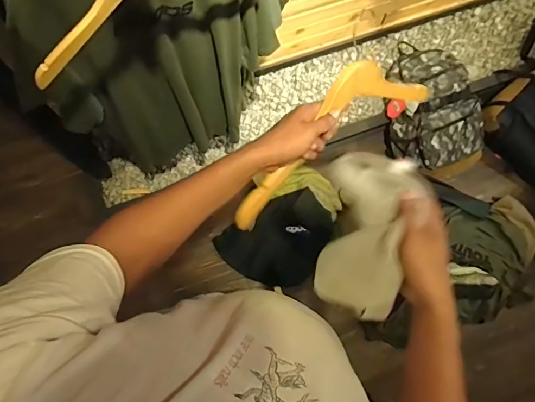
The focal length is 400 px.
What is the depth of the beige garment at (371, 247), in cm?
53.0
